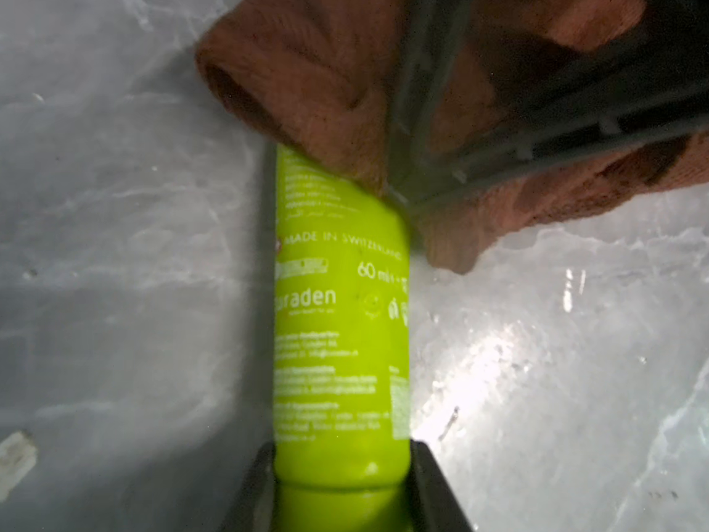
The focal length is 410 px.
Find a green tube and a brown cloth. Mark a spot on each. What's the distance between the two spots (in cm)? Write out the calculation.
Green tube: at (340, 376), depth ≈ 8.7 cm
Brown cloth: at (298, 58), depth ≈ 10.2 cm
Difference in the image plane ≈ 6.9 cm
Depth difference = 10.2 - 8.7 = 1.5 cm
Total distance = √(difference in the image plane² + depth difference²) = √(6.9² + 1.5²) = 7.1 cm
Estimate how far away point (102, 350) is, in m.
0.095
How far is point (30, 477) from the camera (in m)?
0.087
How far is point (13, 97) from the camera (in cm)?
10.2
